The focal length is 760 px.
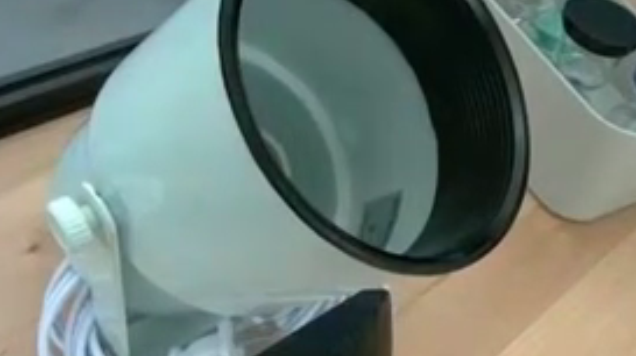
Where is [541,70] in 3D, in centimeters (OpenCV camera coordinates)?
(11.6, -5.6, 38.2)

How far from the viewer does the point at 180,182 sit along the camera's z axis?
21.4 cm

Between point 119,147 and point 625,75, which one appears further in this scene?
point 625,75

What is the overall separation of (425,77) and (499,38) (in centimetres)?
3.3

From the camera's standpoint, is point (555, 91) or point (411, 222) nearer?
point (411, 222)

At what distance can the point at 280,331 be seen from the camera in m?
0.32

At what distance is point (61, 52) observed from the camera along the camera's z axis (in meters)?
1.67

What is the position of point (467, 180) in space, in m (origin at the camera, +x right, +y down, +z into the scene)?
(0.050, 0.001, 0.248)

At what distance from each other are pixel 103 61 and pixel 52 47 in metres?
1.33

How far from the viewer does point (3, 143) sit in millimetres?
402

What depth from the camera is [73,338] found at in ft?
1.00

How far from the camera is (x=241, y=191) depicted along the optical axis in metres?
0.20

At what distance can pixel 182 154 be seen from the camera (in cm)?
20.9

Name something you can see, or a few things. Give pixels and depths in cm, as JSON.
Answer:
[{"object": "pale round lamp", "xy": [311, 117], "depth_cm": 30.6}]

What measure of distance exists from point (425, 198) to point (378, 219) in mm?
30

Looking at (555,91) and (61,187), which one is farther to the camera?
(555,91)

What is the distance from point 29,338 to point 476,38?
219mm

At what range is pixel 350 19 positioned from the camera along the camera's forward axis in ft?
0.88
